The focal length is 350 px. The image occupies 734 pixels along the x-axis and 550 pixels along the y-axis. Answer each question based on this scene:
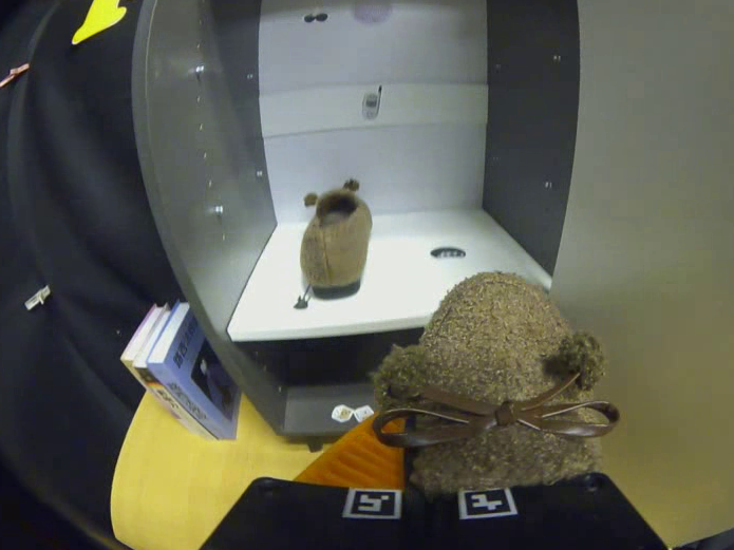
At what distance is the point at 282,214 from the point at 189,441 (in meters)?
0.497

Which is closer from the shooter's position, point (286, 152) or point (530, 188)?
point (530, 188)

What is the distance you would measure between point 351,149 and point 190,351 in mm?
398

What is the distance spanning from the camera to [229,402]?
504 mm

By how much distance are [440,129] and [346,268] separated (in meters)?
0.309

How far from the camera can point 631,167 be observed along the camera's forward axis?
0.554 ft

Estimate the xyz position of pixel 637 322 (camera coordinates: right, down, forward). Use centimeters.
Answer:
(18.4, 4.2, 18.5)

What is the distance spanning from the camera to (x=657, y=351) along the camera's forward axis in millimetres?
165

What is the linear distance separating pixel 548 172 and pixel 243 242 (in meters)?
0.353

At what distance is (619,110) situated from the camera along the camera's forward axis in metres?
0.161

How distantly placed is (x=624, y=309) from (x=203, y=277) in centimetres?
34.5

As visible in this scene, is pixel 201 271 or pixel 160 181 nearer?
pixel 160 181

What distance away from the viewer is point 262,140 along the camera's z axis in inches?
18.28

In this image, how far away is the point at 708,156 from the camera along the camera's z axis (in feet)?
0.339

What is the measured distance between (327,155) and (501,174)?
10.14 inches

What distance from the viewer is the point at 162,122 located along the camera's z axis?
0.677 ft

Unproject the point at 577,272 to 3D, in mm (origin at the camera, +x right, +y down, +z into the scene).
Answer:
(177, 0, 256)

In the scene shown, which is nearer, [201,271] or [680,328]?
[680,328]

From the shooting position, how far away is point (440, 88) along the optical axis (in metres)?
0.432

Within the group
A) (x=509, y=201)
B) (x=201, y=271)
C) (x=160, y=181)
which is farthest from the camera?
(x=509, y=201)

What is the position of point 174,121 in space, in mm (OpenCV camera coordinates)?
(-165, -136, 225)

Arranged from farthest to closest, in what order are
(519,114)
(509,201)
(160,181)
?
(509,201) > (519,114) > (160,181)

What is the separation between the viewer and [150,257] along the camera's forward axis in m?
0.615
